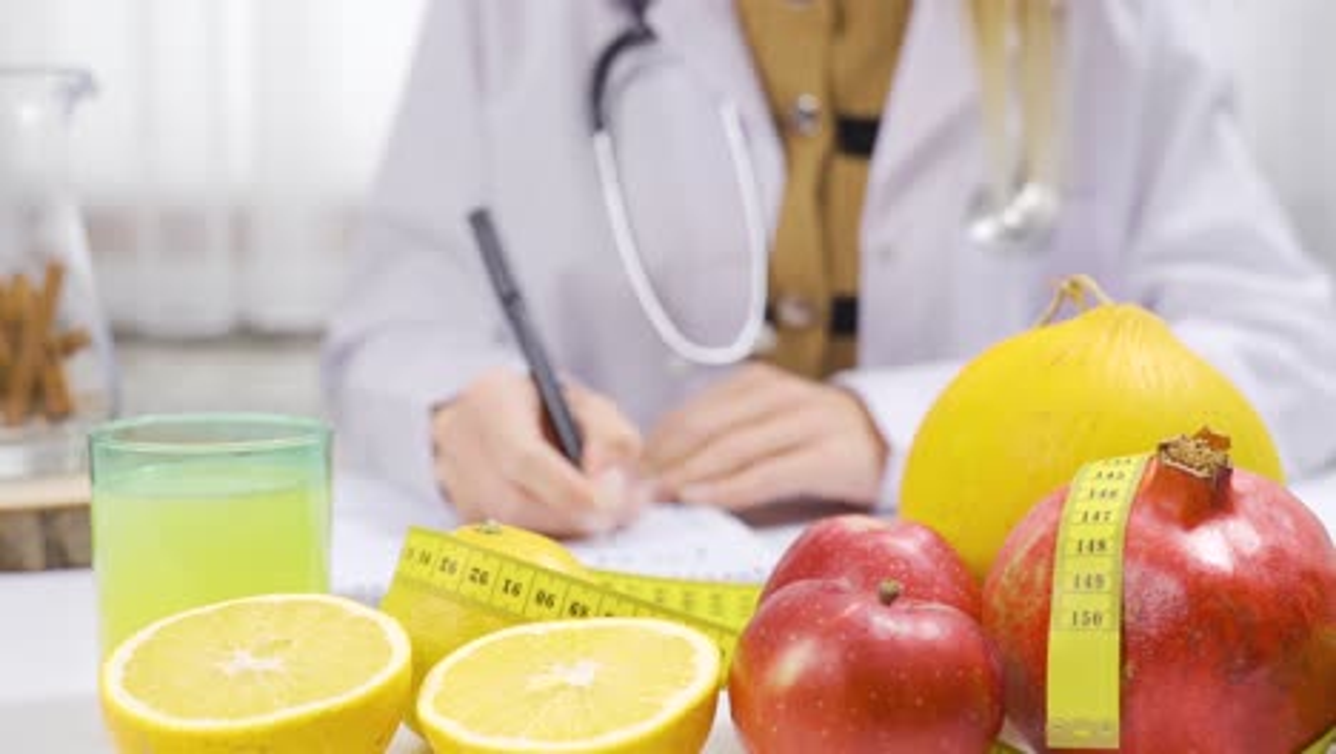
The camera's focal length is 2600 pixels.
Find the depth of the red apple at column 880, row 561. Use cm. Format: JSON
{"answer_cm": 77.2}
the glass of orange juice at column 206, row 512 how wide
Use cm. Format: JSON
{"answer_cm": 8.4}
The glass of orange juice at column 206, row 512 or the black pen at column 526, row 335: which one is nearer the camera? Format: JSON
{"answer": "glass of orange juice"}
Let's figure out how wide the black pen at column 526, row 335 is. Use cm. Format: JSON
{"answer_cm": 0.9}
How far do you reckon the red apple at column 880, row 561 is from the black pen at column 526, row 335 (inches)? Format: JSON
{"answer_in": 13.5}
